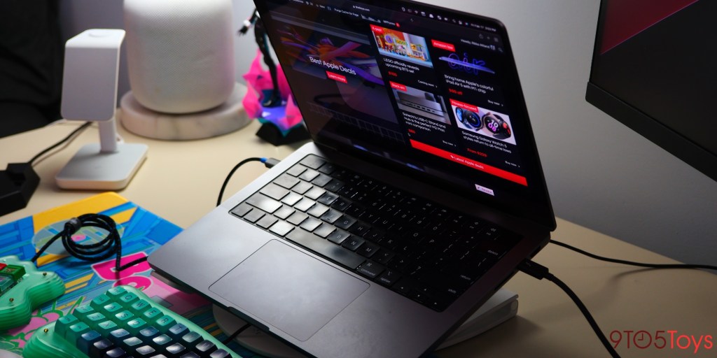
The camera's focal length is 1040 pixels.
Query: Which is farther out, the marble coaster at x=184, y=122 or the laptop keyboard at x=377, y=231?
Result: The marble coaster
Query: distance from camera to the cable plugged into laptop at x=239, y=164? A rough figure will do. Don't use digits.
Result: One hundred fifteen centimetres
